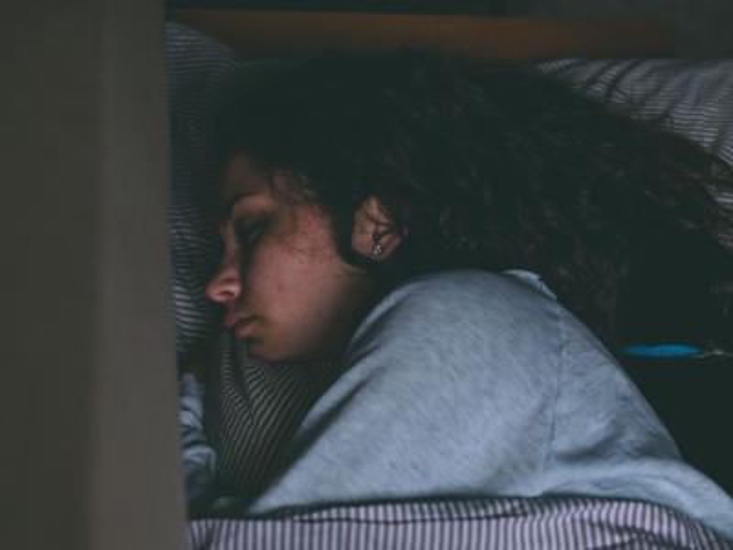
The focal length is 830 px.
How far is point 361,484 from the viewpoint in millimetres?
635

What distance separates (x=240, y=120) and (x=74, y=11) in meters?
0.67

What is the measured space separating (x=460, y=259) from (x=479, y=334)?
29cm

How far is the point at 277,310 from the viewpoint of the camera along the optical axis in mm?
918

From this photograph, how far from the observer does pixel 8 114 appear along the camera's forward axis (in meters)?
0.33

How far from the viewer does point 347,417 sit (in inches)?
25.7

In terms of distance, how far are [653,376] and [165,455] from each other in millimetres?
682

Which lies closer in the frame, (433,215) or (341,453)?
(341,453)

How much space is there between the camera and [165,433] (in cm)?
29

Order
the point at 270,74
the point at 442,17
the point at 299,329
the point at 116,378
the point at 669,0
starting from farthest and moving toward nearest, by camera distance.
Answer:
1. the point at 669,0
2. the point at 442,17
3. the point at 270,74
4. the point at 299,329
5. the point at 116,378

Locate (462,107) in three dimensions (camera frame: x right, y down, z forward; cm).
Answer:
(12, -21, 105)

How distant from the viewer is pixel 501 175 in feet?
3.37

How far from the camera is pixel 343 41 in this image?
4.77 feet

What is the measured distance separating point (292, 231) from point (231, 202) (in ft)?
0.30

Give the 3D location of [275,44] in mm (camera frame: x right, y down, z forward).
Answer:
(-160, -404, 1455)

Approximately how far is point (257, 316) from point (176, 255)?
25cm

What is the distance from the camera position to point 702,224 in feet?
3.45

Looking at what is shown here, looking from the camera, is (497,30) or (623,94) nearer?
(623,94)

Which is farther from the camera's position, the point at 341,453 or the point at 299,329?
the point at 299,329

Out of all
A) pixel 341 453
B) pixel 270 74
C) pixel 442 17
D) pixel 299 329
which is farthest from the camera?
pixel 442 17

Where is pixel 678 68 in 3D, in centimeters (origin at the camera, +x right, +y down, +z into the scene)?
(49, -32, 134)

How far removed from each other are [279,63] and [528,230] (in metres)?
0.50

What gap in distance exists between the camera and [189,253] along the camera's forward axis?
1.12m
